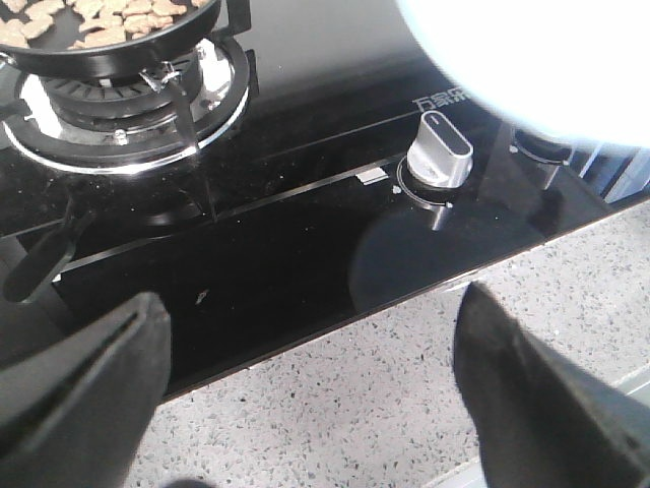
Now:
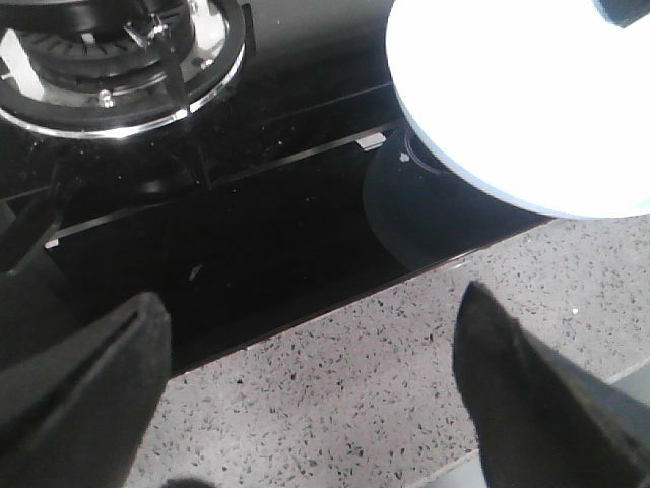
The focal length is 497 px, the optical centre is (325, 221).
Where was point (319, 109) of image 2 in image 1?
[317, 145]
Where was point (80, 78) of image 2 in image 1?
[97, 119]
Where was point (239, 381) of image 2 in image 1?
[242, 399]
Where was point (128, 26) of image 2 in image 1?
[143, 73]
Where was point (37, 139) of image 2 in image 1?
[55, 175]
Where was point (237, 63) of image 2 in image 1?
[241, 104]
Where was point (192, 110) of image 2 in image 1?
[200, 147]
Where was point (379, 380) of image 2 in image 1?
[373, 398]
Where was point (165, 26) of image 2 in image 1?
[177, 73]
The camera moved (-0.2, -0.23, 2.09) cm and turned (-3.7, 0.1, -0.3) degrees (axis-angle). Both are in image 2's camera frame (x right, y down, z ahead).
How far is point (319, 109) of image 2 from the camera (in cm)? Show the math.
Match in image 1: (317, 145)
Lens distortion: small
Without the rotation = (317, 145) rotated by (3.7, -0.1, 0.3) degrees = (317, 112)
Parallax in y = 112 − 109 = 3 px, too small to triangulate
Depth by eye ≈ 32.7 cm
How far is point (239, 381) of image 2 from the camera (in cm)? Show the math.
Match in image 1: (242, 399)
Lens distortion: small
Without the rotation = (242, 399) rotated by (3.7, -0.1, 0.3) degrees = (242, 363)
Parallax in y = 363 − 381 = -18 px
Pixels from centre = 363 − 221 = 142 px
Depth = (focal length × move down − pixels from centre × move ahead) ÷ parallax = (497 × (-0.23) − 142 × 2.09) ÷ (-18) = (-114.31 − 296.78) ÷ (-18) = -411.09 ÷ (-18) = 22.8 cm
